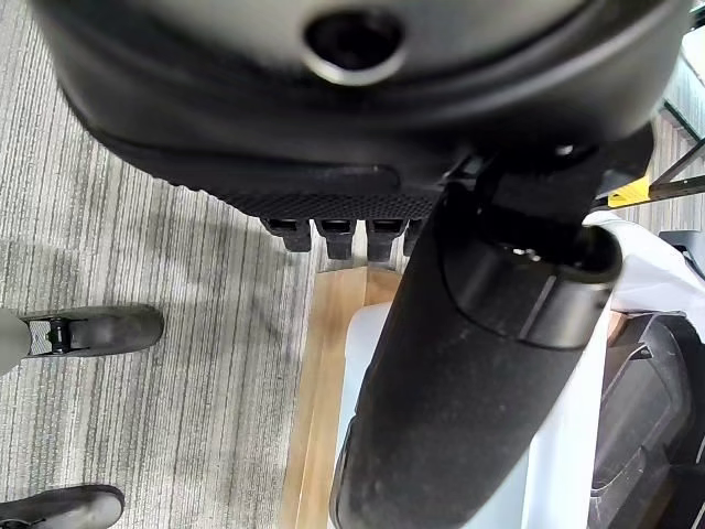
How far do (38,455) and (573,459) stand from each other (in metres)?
0.627

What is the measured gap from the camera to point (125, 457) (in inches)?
19.02

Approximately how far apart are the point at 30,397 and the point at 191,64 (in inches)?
23.94

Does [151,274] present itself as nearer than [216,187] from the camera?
No

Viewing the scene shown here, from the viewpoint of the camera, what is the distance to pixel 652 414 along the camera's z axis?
0.960 feet

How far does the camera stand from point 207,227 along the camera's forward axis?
0.522m

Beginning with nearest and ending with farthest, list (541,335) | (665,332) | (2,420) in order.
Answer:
(541,335) < (665,332) < (2,420)

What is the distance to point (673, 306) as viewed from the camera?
31.3 cm

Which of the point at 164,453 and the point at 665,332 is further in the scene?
the point at 164,453

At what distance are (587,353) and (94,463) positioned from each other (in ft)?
2.038

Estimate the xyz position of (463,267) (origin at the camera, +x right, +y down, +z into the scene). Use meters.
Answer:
(0.018, -0.002, 0.063)

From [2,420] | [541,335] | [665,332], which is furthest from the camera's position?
[2,420]

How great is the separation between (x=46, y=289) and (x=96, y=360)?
115 mm

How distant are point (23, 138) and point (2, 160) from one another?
1.54 inches

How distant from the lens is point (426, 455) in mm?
76

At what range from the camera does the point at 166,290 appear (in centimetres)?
50.2

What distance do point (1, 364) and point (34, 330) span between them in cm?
5.3

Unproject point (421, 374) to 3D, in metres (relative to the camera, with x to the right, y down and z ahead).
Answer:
(0.012, 0.021, 0.072)

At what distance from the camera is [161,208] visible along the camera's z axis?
0.499 m

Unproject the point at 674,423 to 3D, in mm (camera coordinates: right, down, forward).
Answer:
(288, 136, 309)

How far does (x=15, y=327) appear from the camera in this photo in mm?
425

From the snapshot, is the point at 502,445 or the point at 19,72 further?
the point at 19,72

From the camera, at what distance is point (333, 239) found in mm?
172
